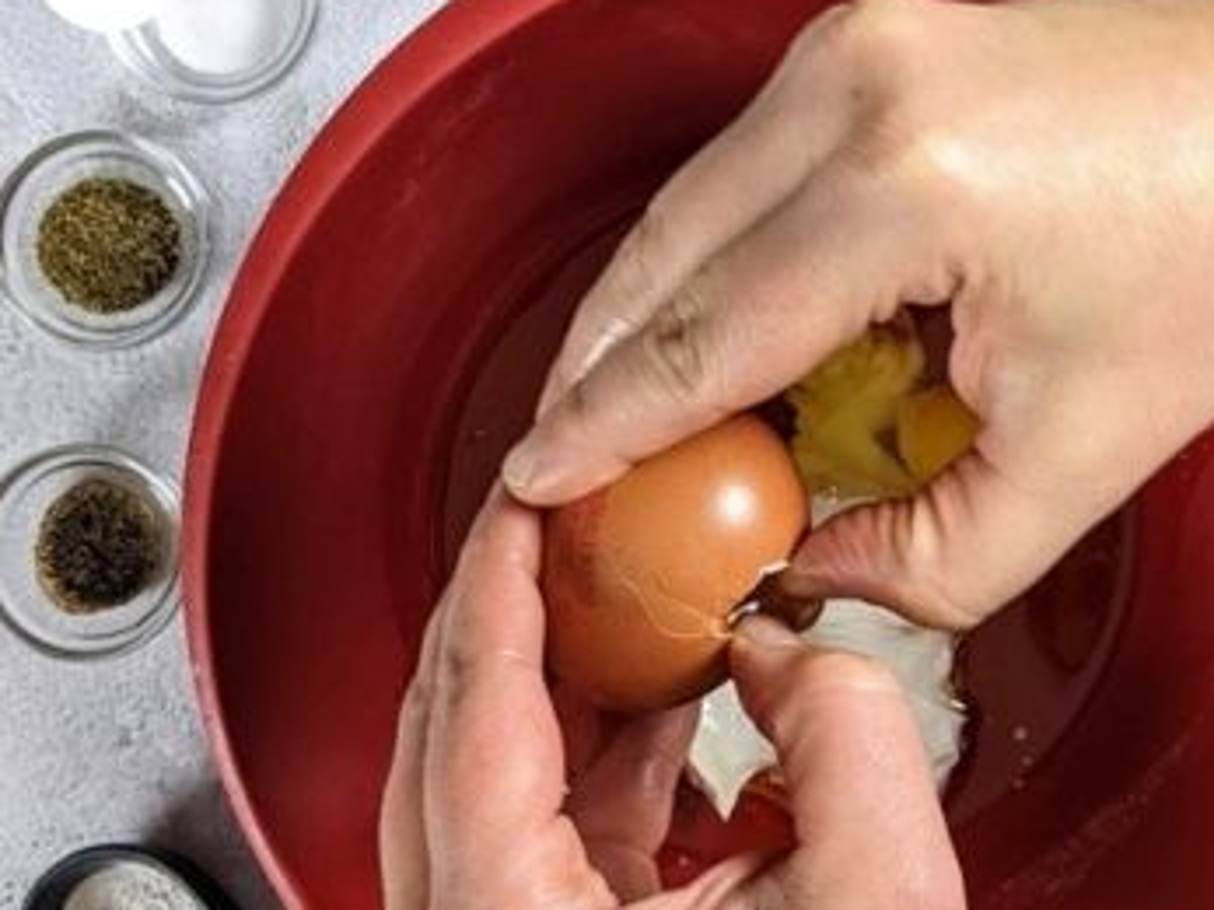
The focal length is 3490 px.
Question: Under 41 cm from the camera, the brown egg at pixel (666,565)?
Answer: no

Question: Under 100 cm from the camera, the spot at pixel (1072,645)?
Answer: yes

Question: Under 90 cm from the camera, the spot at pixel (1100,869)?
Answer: yes

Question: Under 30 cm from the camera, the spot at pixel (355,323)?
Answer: no

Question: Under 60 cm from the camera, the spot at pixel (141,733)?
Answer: no

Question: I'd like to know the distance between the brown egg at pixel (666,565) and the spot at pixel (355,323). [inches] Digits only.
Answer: 4.8

